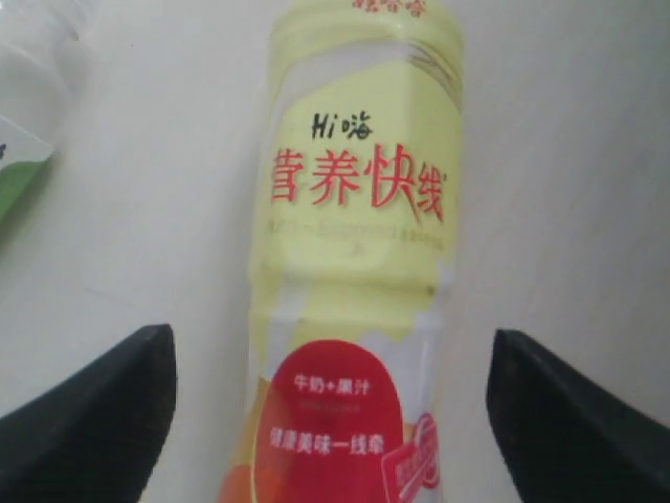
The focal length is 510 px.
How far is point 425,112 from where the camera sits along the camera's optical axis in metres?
0.140

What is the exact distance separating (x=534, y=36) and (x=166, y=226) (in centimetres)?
15.9

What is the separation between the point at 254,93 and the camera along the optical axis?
0.201 metres

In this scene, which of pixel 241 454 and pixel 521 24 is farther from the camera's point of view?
pixel 521 24

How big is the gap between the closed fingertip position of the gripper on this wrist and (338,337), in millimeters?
8

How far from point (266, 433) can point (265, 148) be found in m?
0.077

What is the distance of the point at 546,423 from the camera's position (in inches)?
3.66

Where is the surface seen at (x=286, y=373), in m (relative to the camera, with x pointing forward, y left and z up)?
(0.129, 0.012, -0.036)

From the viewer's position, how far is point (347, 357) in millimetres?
126

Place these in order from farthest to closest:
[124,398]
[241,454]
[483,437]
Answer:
[483,437]
[241,454]
[124,398]

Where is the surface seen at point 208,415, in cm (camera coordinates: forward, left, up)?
(18.2, 4.3, -6.6)

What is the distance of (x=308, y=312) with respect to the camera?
12.9 cm

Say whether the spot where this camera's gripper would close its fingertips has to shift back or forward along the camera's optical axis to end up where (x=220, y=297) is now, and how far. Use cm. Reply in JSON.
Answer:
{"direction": "forward", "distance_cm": 6.9}

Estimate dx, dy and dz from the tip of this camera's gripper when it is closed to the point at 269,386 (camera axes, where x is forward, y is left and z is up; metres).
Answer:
(0.012, 0.018, -0.008)

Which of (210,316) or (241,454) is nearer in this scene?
(241,454)

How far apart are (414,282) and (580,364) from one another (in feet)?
0.298

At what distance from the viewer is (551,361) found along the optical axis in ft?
0.330

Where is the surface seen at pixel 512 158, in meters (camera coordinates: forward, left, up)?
(0.195, -0.068, 0.026)

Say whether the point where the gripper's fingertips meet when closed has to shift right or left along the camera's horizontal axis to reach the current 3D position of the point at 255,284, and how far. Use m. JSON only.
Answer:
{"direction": "left", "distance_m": 0.023}

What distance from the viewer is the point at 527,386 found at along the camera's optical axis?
100mm

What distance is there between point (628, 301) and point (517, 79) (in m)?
0.092

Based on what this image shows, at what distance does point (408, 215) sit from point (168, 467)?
124mm

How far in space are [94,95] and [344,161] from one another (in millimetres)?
122

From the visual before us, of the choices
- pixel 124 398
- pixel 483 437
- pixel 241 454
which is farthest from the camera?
pixel 483 437

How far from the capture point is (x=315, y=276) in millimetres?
129

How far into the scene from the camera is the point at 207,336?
0.610 feet

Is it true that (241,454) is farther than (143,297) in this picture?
No
